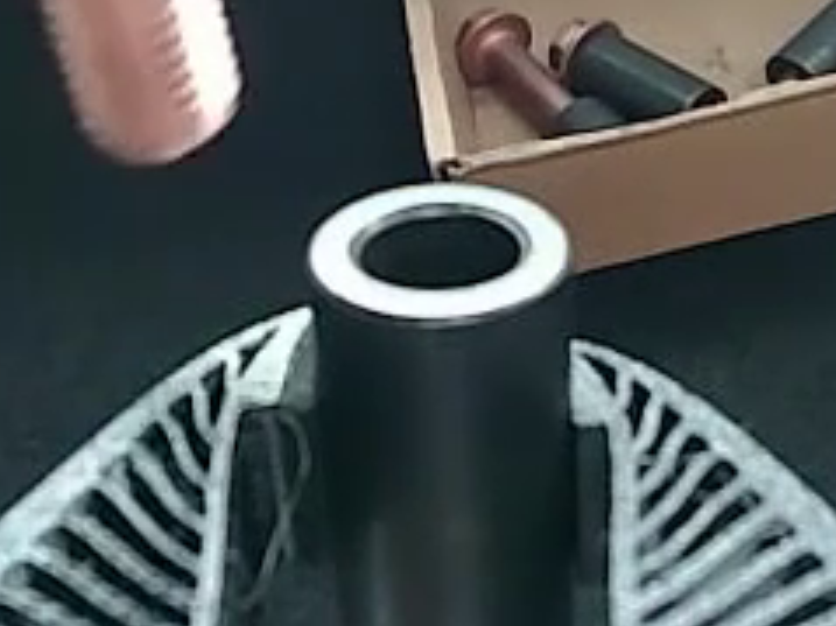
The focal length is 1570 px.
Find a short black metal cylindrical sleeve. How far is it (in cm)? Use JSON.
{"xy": [449, 501], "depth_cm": 11.3}
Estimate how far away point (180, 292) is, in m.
0.377
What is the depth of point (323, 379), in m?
0.114
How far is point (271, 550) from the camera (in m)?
0.109
